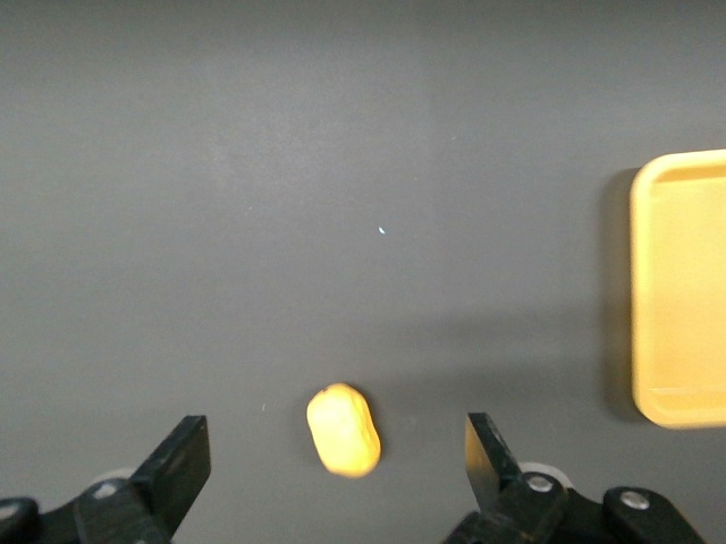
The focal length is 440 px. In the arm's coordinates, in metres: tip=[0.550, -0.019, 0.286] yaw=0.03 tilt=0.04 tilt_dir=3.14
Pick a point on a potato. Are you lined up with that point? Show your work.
Potato: at (346, 439)
Spot straight below the gripper: (368, 312)
Error right in the image ≈ -0.021 m
Error up in the image ≈ -0.115 m
Image right, in the arm's axes = (cos(yaw), sin(yaw)) = (cos(0.03), sin(0.03)) = (1.000, 0.030)
Image up, in the arm's axes = (-sin(yaw), cos(yaw)) = (-0.030, 1.000)
Move = error right * image right + error up * image up = -0.021 * (1.000, 0.030) + (-0.115) * (-0.030, 1.000) = (-0.018, -0.116) m
Goal = tip + move = (0.550, -0.019) + (-0.018, -0.116) = (0.532, -0.135) m
Length of the move = sqrt((-0.018)^2 + (-0.116)^2) = 0.117 m
Lined up (within 0.02 m)? 0.117 >= 0.02, so no
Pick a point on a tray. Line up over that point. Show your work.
Tray: at (678, 189)
Spot straight below the gripper: (368, 312)
Error right in the image ≈ 0.308 m
Error up in the image ≈ 0.117 m
Image right, in the arm's axes = (cos(yaw), sin(yaw)) = (cos(0.03), sin(0.03)) = (1.000, 0.030)
Image up, in the arm's axes = (-sin(yaw), cos(yaw)) = (-0.030, 1.000)
Move = error right * image right + error up * image up = 0.308 * (1.000, 0.030) + 0.117 * (-0.030, 1.000) = (0.304, 0.126) m
Goal = tip + move = (0.550, -0.019) + (0.304, 0.126) = (0.854, 0.107) m
Length of the move = sqrt(0.304^2 + 0.126^2) = 0.329 m
Lined up to begin with (within 0.02 m)? 0.329 >= 0.02, so no
